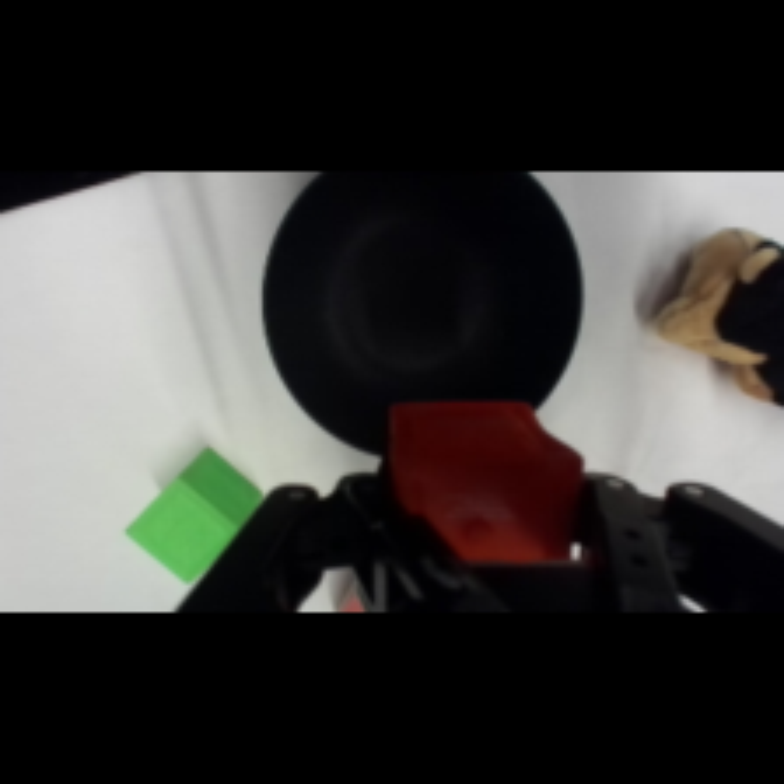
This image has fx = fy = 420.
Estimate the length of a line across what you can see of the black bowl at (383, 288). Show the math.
Physical size ≈ 17.4 cm
Opposite edges: (267, 313), (579, 313)
Size in pixels = 579 − 267 = 312 px
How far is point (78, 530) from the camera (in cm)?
32.9
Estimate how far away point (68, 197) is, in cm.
27.3
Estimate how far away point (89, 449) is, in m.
0.314
